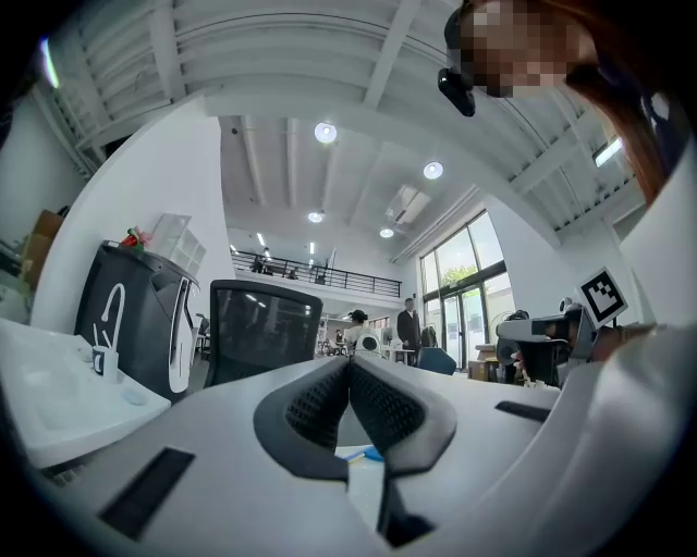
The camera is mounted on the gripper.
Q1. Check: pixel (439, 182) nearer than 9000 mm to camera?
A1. yes

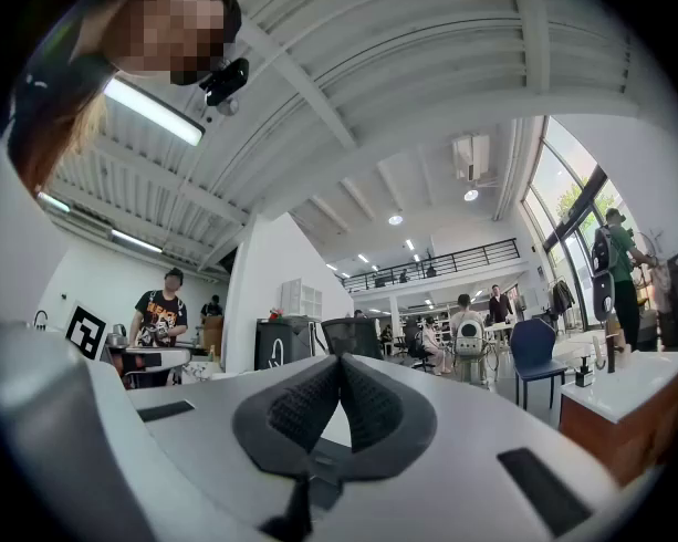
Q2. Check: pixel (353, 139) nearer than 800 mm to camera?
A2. no

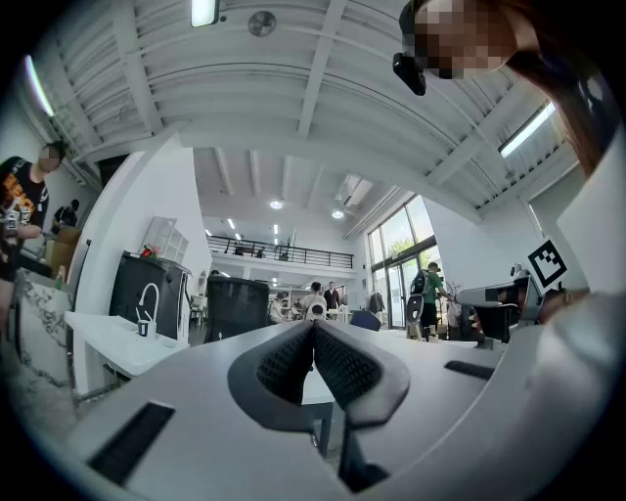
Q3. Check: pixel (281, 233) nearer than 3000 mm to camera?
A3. no

